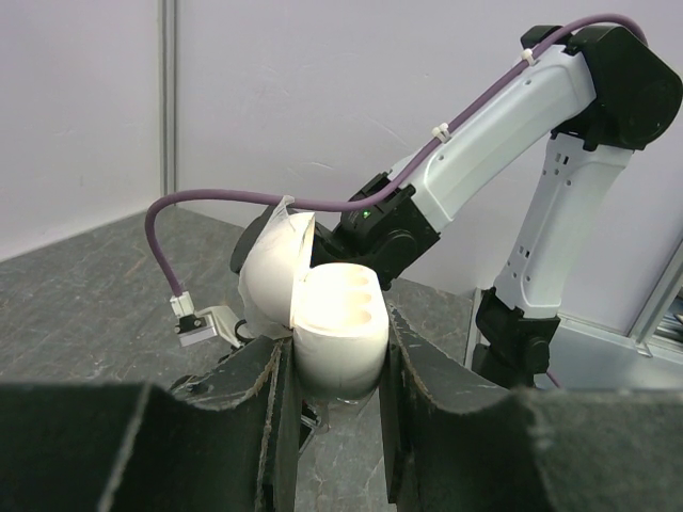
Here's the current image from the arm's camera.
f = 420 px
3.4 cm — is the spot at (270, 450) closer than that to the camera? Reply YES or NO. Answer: NO
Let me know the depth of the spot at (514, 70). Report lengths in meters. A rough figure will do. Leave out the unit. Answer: 0.36
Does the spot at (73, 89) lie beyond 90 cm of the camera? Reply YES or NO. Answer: NO
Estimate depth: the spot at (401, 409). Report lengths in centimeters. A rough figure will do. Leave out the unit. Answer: 8
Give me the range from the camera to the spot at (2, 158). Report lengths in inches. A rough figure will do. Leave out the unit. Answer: 25
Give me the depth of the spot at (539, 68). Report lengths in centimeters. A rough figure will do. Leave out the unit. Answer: 34
